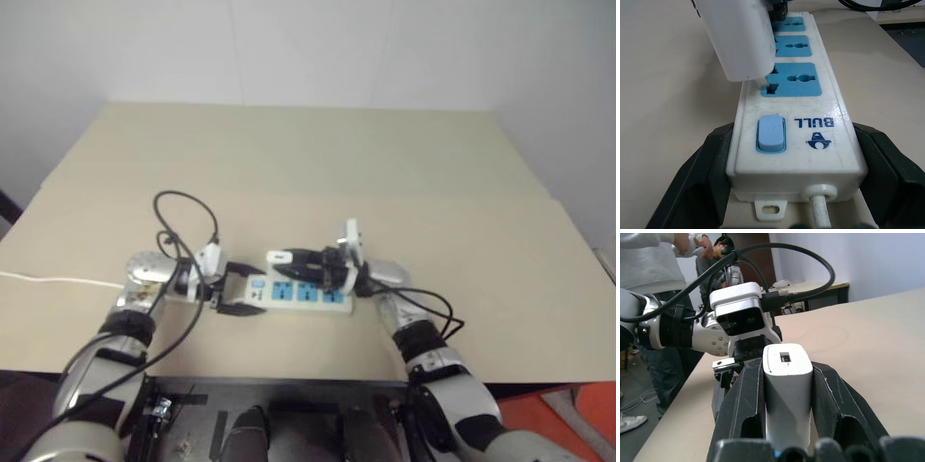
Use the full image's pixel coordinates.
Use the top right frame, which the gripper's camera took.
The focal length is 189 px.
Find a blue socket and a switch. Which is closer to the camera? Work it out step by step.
Blue socket: at (793, 78), depth ≈ 11.5 cm
Switch: at (771, 132), depth ≈ 8.1 cm
Depths: 8.1 < 11.5
Closer to the camera: switch
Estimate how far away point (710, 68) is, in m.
0.183
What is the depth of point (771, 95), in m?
0.102
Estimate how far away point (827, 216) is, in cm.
7.4
